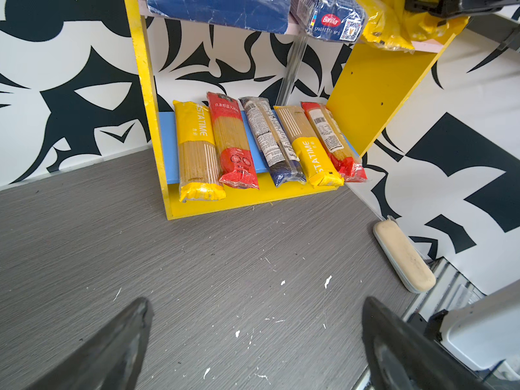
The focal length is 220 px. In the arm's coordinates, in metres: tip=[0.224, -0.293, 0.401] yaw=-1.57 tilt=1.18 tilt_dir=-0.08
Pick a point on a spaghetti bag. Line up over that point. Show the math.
Spaghetti bag: pixel (199, 164)
Where the gripper would land: (208, 368)
Gap right in the picture ≈ -0.063 m
Gap up in the picture ≈ 0.280 m
Picture right, in the arm's axes = (cos(yaw), sin(yaw)) = (cos(-1.57), sin(-1.57)) = (0.001, -1.000)
Picture up, in the arm's axes = (-sin(yaw), cos(yaw)) = (1.000, 0.001)
Move = gap right × picture right + gap up × picture up = -0.063 × (0.001, -1.000) + 0.280 × (1.000, 0.001) = (0.280, 0.063) m
Goal = tip + move = (0.224, -0.293) + (0.280, 0.063) = (0.504, -0.230) m
Length of the move = √(0.280² + 0.063²) = 0.287 m
Lined up to begin with (within 0.02 m)? 0.287 ≥ 0.02, so no
